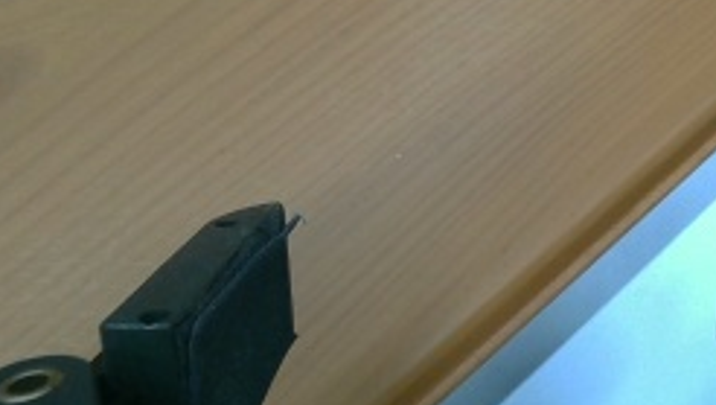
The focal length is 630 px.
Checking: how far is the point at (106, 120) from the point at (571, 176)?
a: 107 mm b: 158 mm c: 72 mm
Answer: a
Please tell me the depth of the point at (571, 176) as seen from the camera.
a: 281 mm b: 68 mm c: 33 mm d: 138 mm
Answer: d
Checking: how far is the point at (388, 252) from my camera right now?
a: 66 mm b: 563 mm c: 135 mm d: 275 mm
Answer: c
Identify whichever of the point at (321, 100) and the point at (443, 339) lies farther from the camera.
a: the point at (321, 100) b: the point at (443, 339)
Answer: a
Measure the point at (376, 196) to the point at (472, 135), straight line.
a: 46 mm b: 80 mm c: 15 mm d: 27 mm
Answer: d
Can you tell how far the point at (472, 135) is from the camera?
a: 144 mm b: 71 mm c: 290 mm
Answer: a
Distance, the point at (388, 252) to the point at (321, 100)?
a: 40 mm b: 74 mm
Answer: a
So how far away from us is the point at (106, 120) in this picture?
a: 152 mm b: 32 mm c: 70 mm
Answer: a
